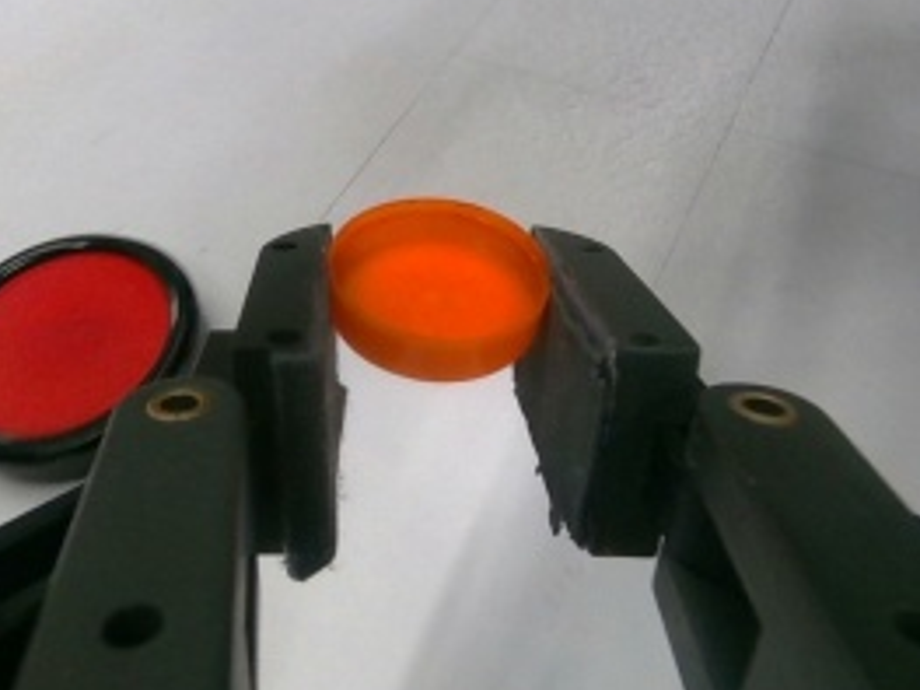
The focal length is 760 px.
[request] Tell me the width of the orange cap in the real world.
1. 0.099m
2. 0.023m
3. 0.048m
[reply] 2
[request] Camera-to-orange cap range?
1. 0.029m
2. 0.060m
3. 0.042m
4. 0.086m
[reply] 4
